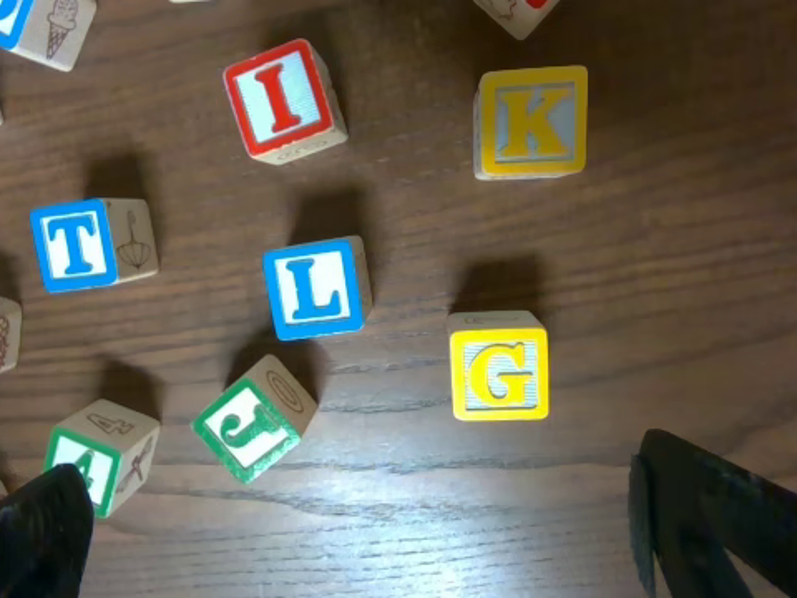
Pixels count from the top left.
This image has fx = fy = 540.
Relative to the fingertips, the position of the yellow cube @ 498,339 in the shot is higher.
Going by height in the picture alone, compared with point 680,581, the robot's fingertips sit higher.
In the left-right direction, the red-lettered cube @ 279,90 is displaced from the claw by 2.1 centimetres left.
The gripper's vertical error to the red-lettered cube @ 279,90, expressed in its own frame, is 6.0 centimetres up.
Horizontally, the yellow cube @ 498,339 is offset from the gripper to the right.
